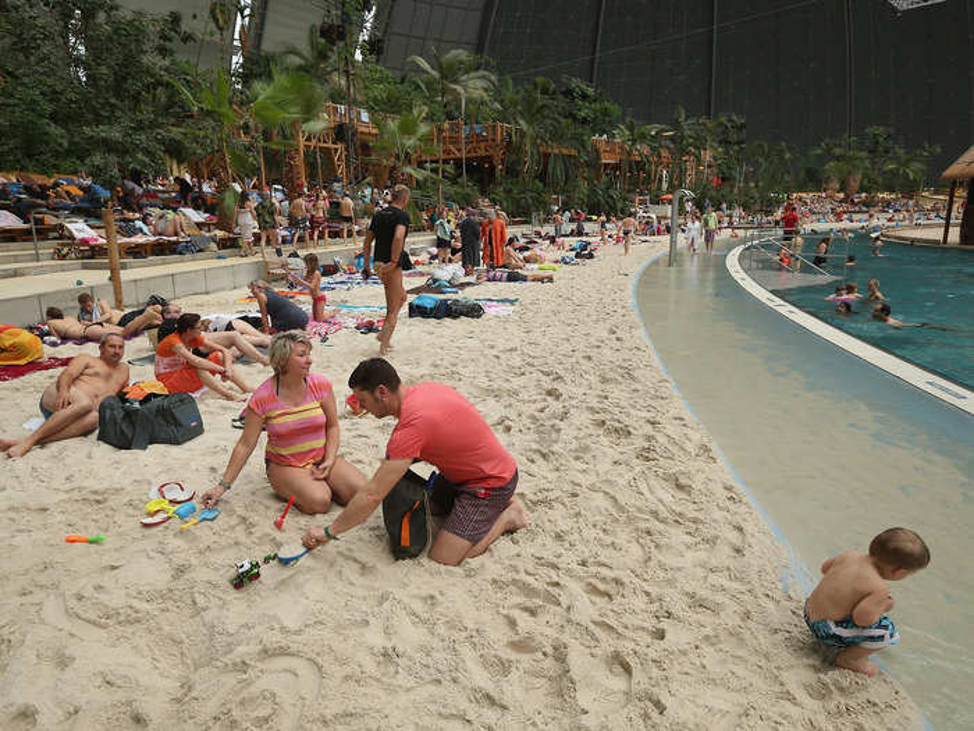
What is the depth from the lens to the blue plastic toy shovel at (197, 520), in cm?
341.8
